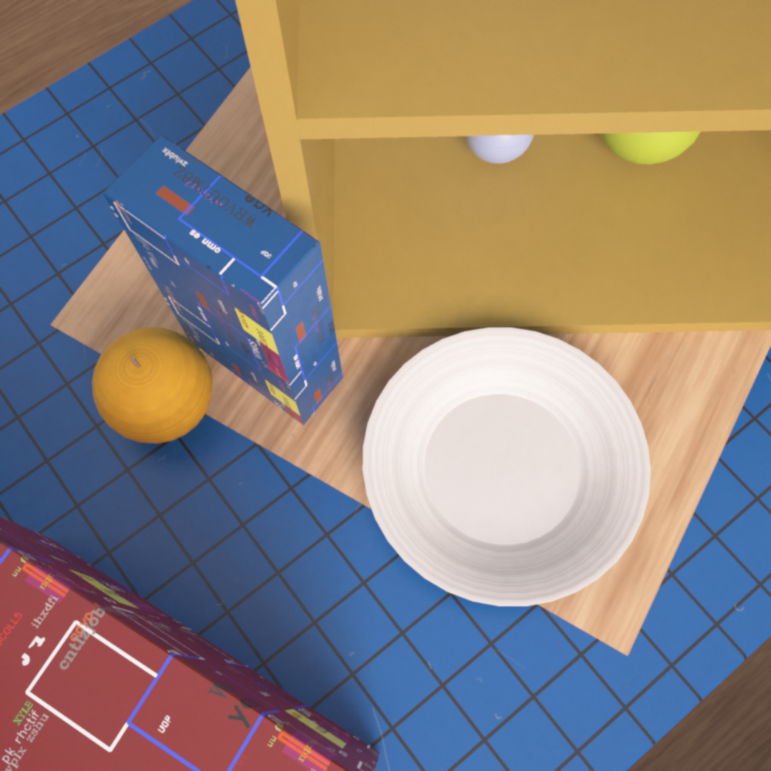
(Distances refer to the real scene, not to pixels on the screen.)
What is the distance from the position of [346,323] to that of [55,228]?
199 millimetres

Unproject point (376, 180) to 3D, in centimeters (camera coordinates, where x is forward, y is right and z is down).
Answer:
(52.2, -0.6, -12.8)

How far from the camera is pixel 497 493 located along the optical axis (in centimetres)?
46.2

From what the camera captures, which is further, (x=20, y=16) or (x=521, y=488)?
(x=20, y=16)

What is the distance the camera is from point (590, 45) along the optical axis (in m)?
0.317

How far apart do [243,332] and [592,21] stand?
0.197 m

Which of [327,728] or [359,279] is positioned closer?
[327,728]

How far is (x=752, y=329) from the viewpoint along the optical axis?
49.6cm

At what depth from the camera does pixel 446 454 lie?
470 mm

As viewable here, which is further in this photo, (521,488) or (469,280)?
(469,280)

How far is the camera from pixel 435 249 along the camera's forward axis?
505 millimetres

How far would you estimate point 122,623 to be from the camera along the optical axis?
294mm

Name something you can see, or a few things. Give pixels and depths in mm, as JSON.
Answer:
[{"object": "plate", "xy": [506, 466], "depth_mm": 467}]

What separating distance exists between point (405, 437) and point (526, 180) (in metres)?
0.182

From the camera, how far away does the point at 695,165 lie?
52.3cm

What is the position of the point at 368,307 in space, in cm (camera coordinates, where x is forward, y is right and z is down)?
(49.2, -1.0, -4.6)

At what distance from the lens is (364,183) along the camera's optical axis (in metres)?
0.521

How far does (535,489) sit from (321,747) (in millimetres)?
211
